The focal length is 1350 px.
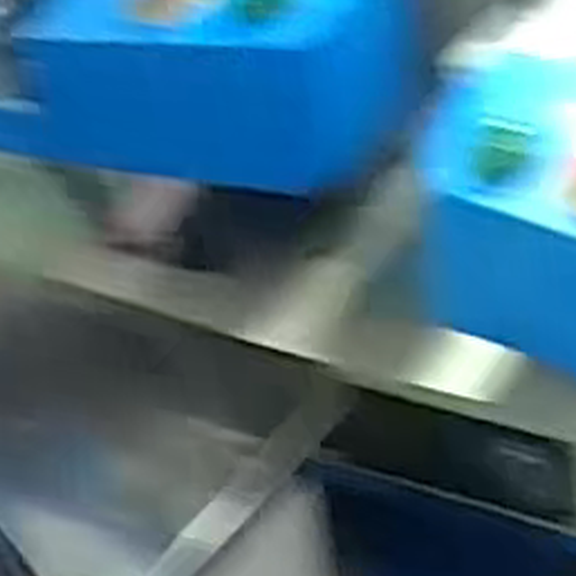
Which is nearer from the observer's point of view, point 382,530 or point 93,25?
point 93,25

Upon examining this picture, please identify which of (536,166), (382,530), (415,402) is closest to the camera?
(536,166)

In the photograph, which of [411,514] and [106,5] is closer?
[106,5]

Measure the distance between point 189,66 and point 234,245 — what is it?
0.345 m

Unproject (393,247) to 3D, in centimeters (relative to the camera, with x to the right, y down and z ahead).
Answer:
(8.5, -3.2, 109.7)

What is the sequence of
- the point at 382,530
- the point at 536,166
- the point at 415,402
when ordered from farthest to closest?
1. the point at 382,530
2. the point at 415,402
3. the point at 536,166

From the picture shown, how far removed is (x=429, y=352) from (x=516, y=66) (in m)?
0.289

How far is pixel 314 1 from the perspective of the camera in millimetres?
830

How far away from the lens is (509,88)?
880mm

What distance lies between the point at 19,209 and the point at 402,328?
73.6 cm

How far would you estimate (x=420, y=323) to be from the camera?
1118mm

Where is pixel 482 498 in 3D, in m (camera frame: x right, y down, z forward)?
(0.164, 0.177, 1.122)

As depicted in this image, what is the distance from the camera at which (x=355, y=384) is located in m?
1.123

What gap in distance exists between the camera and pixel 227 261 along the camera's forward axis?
3.960 feet

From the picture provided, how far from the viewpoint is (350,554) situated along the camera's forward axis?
1265 mm

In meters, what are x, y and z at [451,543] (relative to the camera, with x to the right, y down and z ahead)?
(0.145, 0.226, 1.182)

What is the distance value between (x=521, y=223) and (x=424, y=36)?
0.513ft

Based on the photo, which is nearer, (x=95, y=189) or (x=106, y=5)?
(x=106, y=5)

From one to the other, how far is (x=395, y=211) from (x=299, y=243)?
0.121 metres

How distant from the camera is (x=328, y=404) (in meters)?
1.148

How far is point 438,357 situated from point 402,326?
60mm

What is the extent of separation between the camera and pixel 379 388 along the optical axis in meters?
1.114

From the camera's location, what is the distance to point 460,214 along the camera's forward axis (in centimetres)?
84.8
